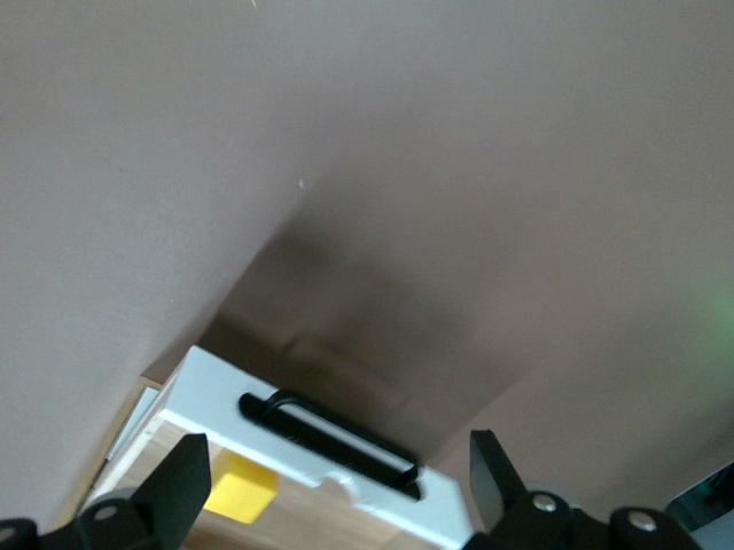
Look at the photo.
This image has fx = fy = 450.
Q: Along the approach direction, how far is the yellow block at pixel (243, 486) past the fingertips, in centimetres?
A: 20.8
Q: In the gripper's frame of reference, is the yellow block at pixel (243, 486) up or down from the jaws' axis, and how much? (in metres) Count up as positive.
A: -0.149
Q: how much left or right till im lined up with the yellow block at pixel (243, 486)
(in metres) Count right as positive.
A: -0.098
